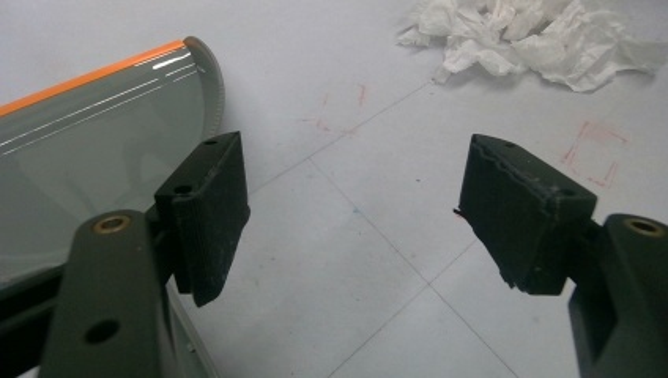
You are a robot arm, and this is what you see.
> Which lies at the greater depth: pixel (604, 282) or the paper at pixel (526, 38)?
the paper at pixel (526, 38)
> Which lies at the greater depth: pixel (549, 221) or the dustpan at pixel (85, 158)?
the dustpan at pixel (85, 158)
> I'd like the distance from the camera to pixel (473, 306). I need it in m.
approx. 0.154 metres
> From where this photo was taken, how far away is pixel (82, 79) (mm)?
approx. 219 millimetres
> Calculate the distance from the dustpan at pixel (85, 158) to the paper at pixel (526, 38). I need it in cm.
approx. 29.1 centimetres
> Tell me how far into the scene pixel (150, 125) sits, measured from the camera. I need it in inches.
approx. 8.1 inches
